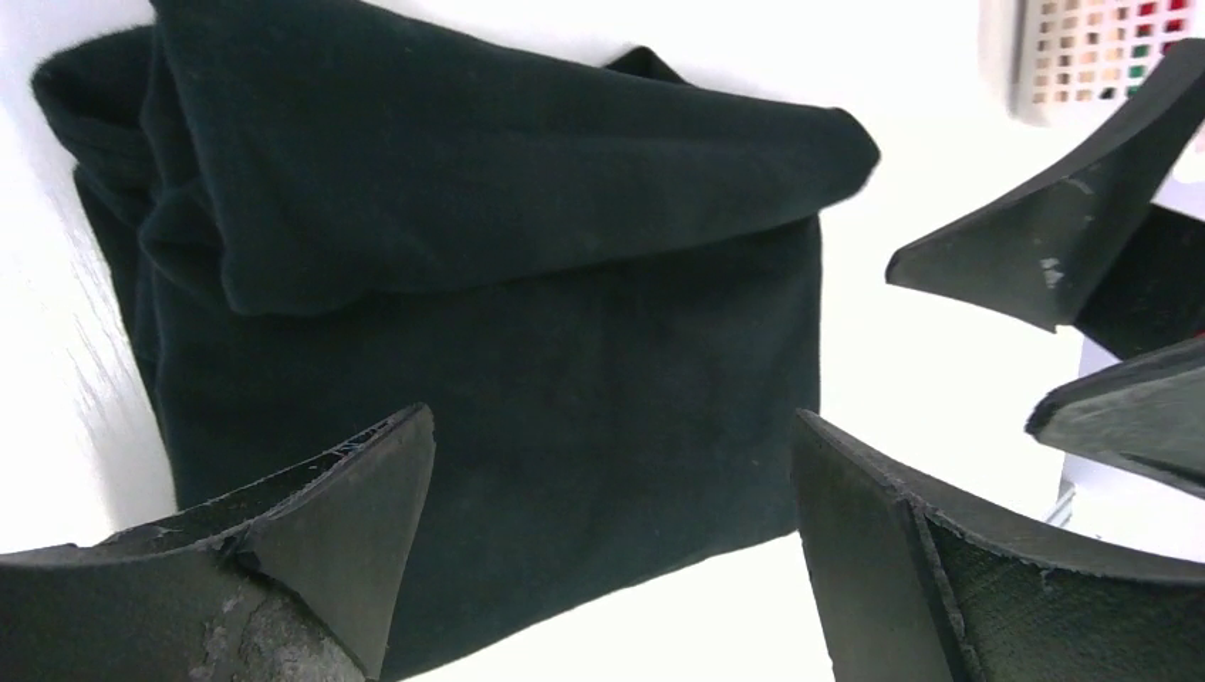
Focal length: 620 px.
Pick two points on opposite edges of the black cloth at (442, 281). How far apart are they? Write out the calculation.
Real span: about 28.3 cm
Endpoints: (146, 386), (864, 133)
Apparent span = sqrt((864 - 146)^2 + (386 - 133)^2) = 761 px
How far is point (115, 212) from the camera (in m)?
0.156
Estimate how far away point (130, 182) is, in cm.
15.4
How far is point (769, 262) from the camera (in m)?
0.279
